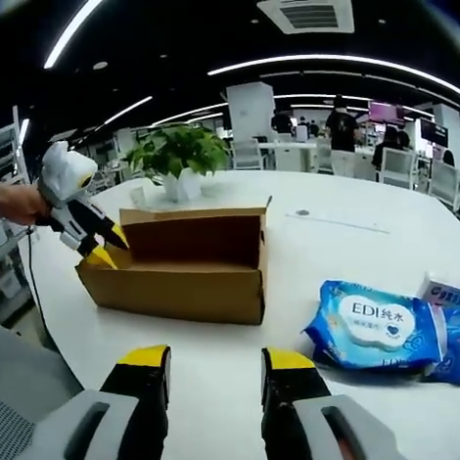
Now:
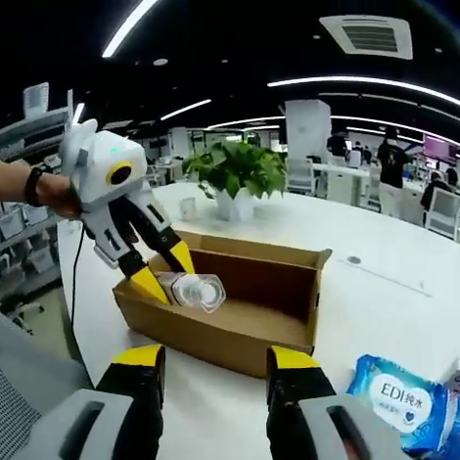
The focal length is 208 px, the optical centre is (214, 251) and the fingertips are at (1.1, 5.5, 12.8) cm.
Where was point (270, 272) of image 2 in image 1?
[217, 226]
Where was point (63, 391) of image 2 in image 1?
[47, 384]
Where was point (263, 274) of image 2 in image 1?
[211, 229]
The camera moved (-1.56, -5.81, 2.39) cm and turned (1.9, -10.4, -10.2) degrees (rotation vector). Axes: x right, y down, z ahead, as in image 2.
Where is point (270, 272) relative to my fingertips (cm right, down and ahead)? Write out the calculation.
Same point in image 1: (217, 226)
Lens distortion: small
Without the rotation = (217, 226) rotated by (-1.9, 10.4, 10.2) degrees = (259, 237)
Shift in y = 237 − 272 = -35 px
Pixels from centre = 237 − 251 = -14 px
Depth = (focal length × move down − pixels from centre × move ahead) / shift = (208 × (-5.81) − (-14) × 2.39) / (-35) = (-1208.48 − (-33.46)) / (-35) = -1175.02 / (-35) = 33.6 cm
Right of the camera ≈ 9.4 cm
Down from the camera ≈ 3.5 cm
From the fingertips = (right, down, depth) − fingertips = (9.4, 3.5, 33.6) − (1.1, 5.5, 12.8) = (8.3, -2.0, 20.8) cm
Would closing now pinch that exact spot? no
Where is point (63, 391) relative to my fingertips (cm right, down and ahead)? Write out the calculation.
Same point in image 1: (47, 384)
Lens distortion: too large to triangulate
Depth ≈ 18.0 cm
Right of the camera ≈ -21.0 cm
Down from the camera ≈ 19.4 cm
From the fingertips = (right, down, depth) − fingertips = (-21.0, 19.4, 18.0) − (1.1, 5.5, 12.8) = (-22.1, 13.9, 5.2) cm
Would closing now pinch that exact spot? no
